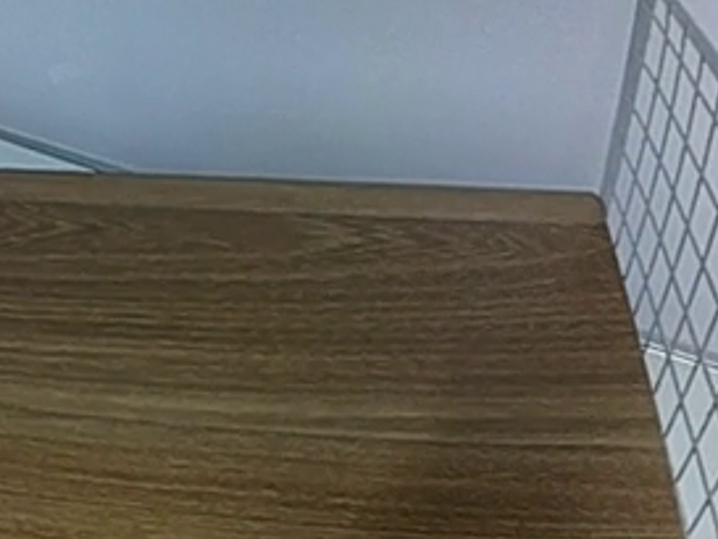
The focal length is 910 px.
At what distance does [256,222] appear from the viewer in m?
0.238

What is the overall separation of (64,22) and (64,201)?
0.474 metres

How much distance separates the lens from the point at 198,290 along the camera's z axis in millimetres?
216

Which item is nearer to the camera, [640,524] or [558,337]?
[640,524]

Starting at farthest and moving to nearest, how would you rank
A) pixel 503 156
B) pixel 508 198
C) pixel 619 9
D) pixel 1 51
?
1. pixel 1 51
2. pixel 503 156
3. pixel 619 9
4. pixel 508 198

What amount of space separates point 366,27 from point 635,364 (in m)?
0.396

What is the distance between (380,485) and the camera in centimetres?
17.4

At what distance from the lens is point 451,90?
0.552 m

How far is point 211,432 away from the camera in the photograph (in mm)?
182

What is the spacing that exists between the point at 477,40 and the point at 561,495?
1.302ft

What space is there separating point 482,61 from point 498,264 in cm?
33.1

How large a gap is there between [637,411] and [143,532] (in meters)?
0.106

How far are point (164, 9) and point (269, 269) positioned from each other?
444mm

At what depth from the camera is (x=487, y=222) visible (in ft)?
0.791

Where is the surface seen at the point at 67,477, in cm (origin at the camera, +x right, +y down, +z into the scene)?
(-5.7, 4.2, 17.1)

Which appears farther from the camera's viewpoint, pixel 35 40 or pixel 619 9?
pixel 35 40

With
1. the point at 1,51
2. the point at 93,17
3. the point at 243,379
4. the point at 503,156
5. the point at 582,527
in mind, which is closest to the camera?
the point at 582,527

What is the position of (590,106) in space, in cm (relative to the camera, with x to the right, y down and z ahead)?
(13.9, -9.4, 52.1)

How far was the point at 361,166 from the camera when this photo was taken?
0.617 m

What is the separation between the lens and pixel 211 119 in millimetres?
648

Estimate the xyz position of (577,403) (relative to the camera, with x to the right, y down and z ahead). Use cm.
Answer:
(4.8, 2.9, 19.2)

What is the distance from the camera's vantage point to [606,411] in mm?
190

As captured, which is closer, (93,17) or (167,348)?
(167,348)
